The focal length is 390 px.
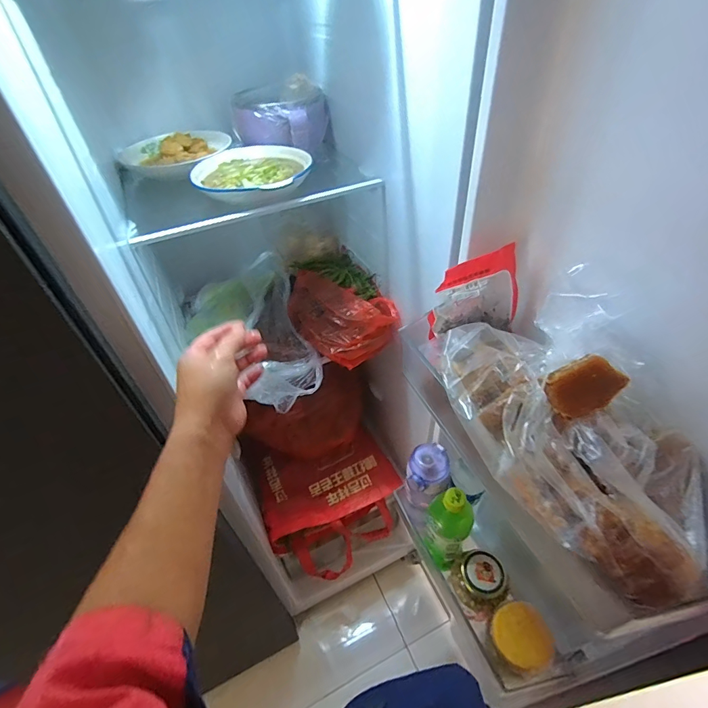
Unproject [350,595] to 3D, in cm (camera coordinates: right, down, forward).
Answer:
(-1.0, 79.4, 129.5)

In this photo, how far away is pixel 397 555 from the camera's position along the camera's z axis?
4.240ft

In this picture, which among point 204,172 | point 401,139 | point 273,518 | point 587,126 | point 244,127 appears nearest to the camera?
point 587,126

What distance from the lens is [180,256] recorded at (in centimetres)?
93.4

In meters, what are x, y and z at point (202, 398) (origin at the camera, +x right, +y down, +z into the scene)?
(-0.124, 0.036, 0.325)

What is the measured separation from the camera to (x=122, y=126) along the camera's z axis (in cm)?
74.5

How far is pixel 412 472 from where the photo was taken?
609mm

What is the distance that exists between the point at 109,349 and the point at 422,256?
427 mm

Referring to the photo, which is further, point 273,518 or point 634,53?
point 273,518

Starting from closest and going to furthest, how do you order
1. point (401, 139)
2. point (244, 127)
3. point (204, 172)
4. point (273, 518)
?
1. point (401, 139)
2. point (204, 172)
3. point (244, 127)
4. point (273, 518)

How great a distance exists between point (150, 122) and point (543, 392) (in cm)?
86.5

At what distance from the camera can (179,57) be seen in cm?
75.2

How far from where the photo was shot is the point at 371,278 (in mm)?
803

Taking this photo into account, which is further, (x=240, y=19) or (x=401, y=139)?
(x=240, y=19)

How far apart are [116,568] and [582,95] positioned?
50.2 cm

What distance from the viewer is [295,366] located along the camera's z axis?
730 millimetres

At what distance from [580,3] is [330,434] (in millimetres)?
816

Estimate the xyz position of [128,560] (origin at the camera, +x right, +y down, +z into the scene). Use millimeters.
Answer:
(-152, 139, 266)

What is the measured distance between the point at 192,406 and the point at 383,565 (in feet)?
3.91

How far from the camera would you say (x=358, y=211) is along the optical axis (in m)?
0.77

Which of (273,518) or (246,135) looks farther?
(273,518)

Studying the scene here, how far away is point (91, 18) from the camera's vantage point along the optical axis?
2.141ft

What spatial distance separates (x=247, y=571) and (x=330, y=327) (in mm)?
761
